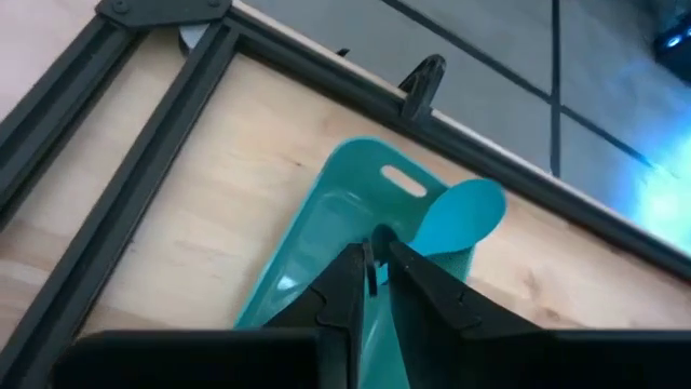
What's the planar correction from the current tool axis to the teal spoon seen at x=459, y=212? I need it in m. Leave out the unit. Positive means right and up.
+0.056, -0.024
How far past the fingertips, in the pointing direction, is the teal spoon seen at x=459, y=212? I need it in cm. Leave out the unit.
9.8
